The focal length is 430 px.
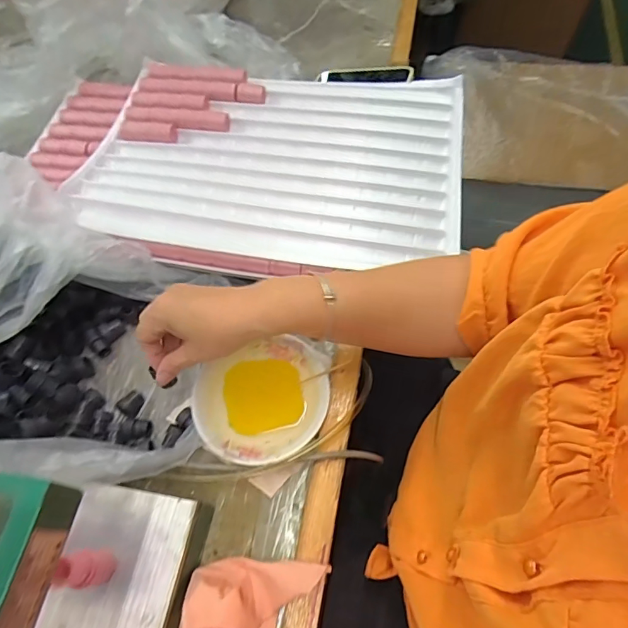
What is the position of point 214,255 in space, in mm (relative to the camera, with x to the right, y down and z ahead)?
(-107, -62, 467)

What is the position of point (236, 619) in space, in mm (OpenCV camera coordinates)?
(-60, 234, 324)

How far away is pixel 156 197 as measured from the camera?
500 mm

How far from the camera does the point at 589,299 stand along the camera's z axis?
22.2 centimetres

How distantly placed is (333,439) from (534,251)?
23.4cm

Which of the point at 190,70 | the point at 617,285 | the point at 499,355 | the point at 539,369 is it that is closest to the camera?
the point at 617,285

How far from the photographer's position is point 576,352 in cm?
21.9

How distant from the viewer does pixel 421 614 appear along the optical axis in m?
0.33

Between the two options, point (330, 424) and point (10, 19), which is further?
point (10, 19)

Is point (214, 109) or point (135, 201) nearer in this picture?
point (135, 201)

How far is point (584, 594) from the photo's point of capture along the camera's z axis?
192mm

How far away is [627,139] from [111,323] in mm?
1021

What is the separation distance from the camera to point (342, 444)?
1.325 ft

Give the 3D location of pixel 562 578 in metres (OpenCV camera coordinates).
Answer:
(0.119, 0.127, 0.203)

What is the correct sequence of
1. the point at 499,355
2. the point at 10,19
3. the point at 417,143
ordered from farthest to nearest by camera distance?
the point at 10,19
the point at 417,143
the point at 499,355

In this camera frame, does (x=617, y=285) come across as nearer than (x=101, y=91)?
Yes

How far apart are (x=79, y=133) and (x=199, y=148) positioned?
0.19 metres

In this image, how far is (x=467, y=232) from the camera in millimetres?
1032

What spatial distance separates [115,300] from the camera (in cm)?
49.0

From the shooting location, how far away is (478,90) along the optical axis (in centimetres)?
94.1

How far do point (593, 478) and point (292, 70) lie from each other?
0.63 m

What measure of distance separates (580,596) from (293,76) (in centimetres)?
66.2

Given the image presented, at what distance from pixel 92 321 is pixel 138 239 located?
115mm
